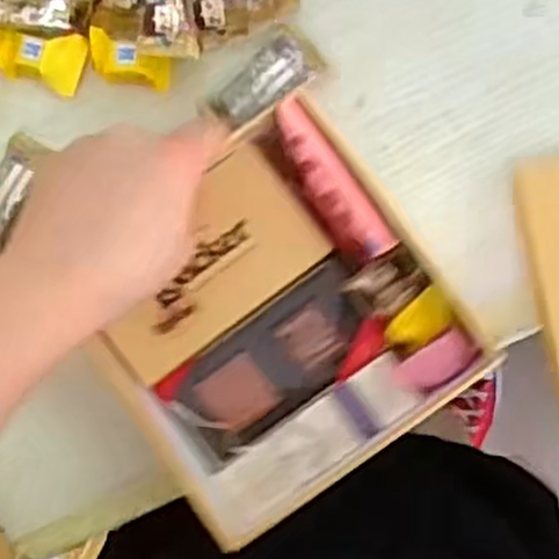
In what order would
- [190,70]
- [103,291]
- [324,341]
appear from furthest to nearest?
[190,70] > [324,341] > [103,291]

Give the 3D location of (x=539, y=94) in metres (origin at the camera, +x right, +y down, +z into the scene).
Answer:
(0.148, -0.105, 0.496)

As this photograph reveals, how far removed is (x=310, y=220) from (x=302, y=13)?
13.1cm

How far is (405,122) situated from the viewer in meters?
0.503

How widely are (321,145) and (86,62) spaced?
17.7 centimetres

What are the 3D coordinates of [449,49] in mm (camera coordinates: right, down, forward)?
(96, -131, 499)

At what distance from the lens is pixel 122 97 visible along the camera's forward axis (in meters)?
0.527

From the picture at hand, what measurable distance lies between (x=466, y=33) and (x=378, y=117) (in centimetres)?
6.9

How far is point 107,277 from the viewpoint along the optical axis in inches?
14.52

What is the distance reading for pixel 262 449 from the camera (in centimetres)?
46.4

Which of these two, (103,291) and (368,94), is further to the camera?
(368,94)

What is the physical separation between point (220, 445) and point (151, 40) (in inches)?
9.13

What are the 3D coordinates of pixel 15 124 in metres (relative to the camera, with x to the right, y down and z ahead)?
(-0.156, -0.092, 0.540)

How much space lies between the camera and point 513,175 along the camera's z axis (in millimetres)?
495

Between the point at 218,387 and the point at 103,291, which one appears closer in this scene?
the point at 103,291

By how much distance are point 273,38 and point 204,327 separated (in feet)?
0.560

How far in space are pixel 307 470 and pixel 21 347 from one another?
179mm

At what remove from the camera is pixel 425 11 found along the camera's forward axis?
50.0 centimetres

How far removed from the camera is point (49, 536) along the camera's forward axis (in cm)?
56.3

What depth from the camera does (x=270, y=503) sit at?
47.0 centimetres

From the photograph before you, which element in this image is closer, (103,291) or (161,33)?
(103,291)

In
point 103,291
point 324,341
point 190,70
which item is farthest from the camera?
point 190,70

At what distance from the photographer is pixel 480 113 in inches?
19.61
